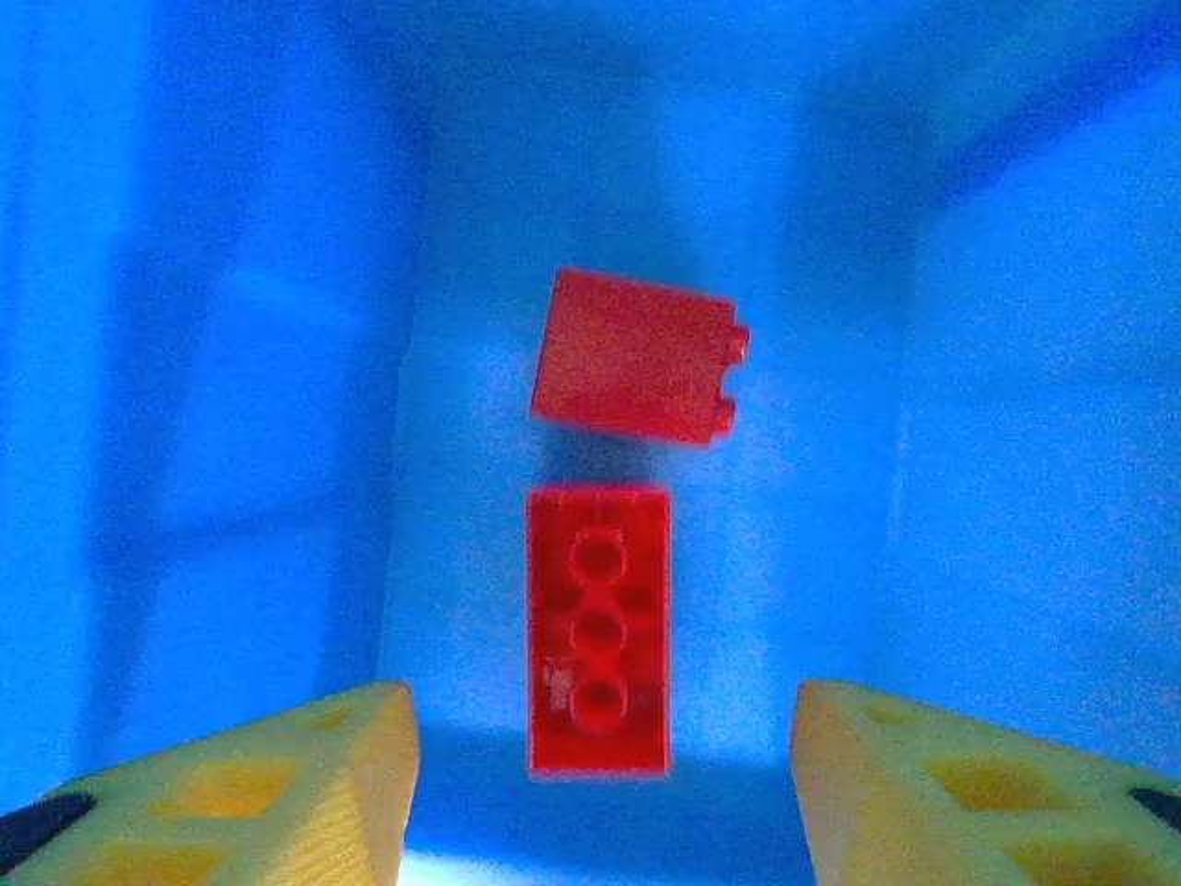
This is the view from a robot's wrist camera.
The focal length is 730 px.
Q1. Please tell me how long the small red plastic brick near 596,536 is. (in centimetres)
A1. approximately 6.6 centimetres

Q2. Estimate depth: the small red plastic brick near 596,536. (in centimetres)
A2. approximately 16.1 centimetres

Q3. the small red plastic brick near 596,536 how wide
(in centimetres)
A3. approximately 3.1 centimetres

